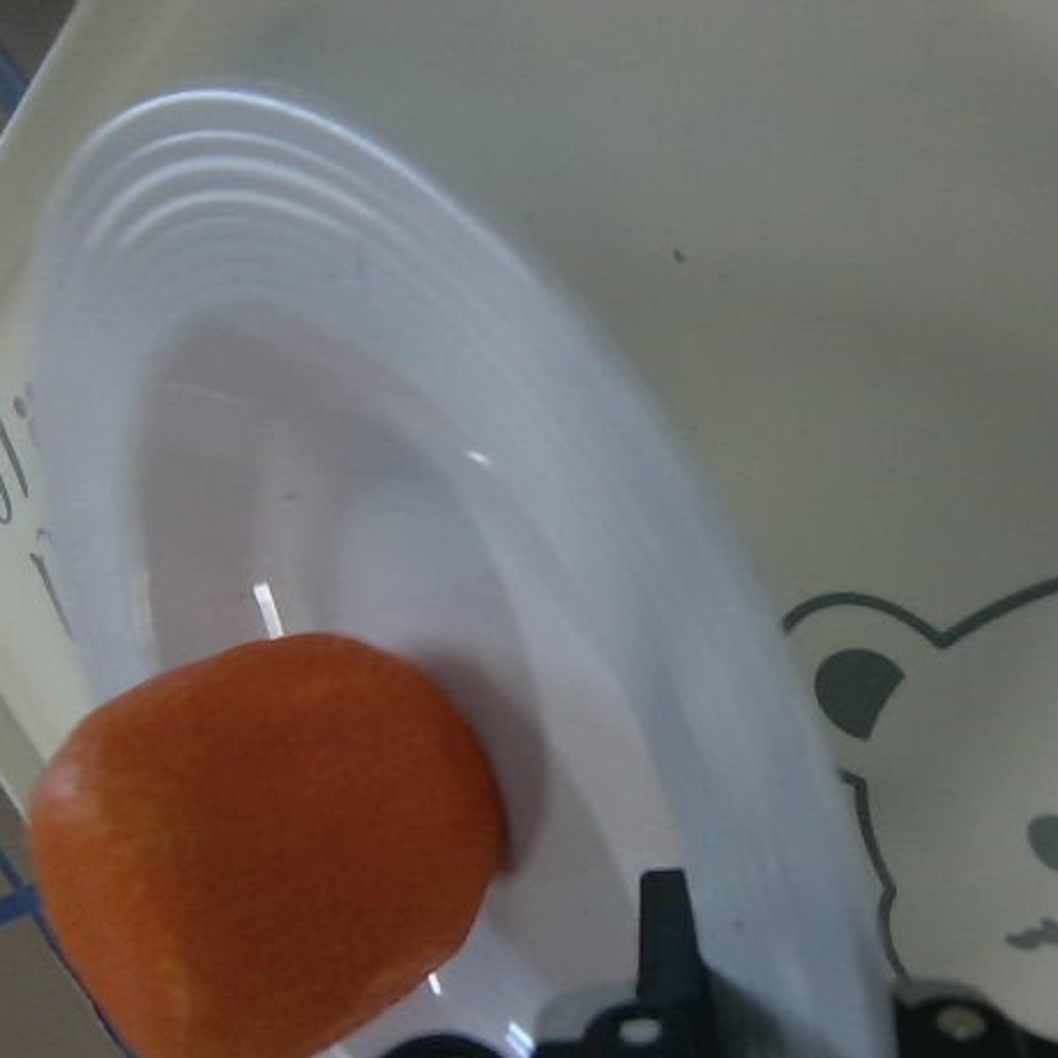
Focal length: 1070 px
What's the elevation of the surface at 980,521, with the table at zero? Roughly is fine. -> 0 mm
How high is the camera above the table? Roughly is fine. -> 147 mm
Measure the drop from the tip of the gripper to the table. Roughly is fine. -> 37 mm
